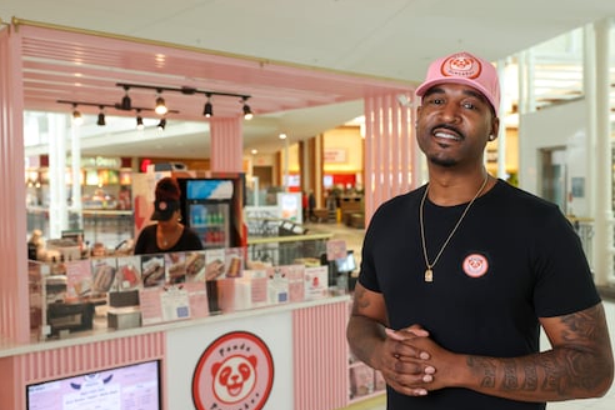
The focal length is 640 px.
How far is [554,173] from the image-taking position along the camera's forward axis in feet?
45.1

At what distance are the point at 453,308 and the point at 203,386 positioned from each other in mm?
3077

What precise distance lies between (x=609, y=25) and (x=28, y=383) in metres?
10.3

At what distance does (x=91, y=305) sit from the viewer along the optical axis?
385 cm

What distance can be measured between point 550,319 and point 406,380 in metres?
0.35

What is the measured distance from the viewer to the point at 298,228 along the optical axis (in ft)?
43.4

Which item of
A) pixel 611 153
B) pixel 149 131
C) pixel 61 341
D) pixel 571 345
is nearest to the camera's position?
pixel 571 345

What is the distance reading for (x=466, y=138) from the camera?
151 cm

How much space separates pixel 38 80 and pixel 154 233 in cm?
205

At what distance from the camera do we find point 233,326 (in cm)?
440

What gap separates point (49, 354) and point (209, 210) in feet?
15.4

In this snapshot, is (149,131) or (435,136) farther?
(149,131)

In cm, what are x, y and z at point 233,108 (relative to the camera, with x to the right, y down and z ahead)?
(-93, -122, 807)

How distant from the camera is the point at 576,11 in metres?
7.81

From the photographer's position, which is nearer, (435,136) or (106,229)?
(435,136)

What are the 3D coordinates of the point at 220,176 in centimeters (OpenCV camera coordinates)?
(-111, -36, 824)

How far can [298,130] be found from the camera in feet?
74.6

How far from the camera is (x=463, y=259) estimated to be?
4.85 ft

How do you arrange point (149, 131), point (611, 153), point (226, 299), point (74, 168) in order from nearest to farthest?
point (226, 299), point (611, 153), point (74, 168), point (149, 131)

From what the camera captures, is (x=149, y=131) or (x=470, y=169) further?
(x=149, y=131)

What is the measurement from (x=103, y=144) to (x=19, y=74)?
73.0ft

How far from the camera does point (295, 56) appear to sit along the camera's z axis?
414 inches

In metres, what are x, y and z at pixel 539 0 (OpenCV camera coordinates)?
(2.70, -2.38, 7.34)
